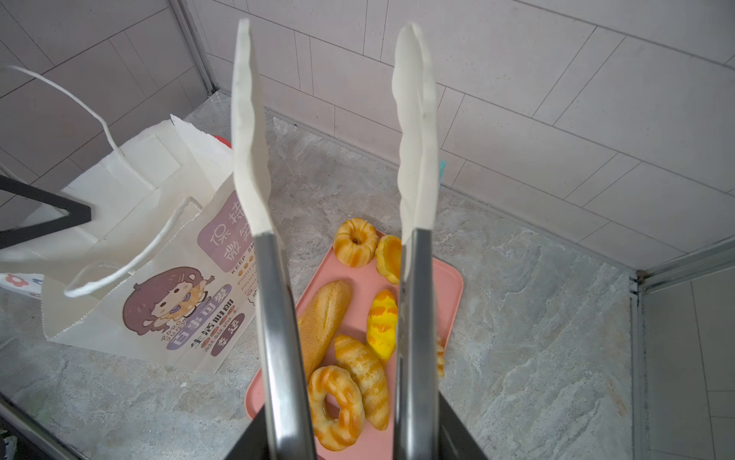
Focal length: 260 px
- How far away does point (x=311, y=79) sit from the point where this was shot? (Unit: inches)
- around 23.9 in
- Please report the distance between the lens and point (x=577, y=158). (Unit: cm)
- around 47.3 cm
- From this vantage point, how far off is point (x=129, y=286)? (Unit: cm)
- around 21.7 cm
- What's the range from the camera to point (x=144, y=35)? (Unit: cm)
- around 58.7 cm
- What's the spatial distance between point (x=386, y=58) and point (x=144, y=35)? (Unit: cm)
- around 55.4 cm
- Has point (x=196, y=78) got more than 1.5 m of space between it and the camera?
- no
